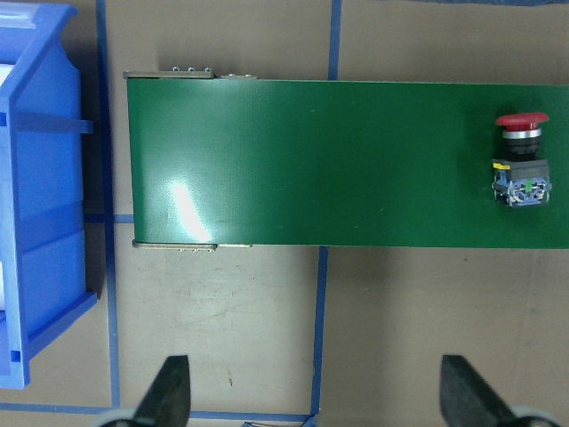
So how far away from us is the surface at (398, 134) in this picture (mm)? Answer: ~372 mm
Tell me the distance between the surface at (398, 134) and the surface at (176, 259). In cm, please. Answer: ~27.2 cm
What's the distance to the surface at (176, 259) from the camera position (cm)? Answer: ~46.5 cm
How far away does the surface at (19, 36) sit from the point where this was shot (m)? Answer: ~0.370 m
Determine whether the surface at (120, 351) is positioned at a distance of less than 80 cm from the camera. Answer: yes
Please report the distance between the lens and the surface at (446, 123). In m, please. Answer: ~0.370 m
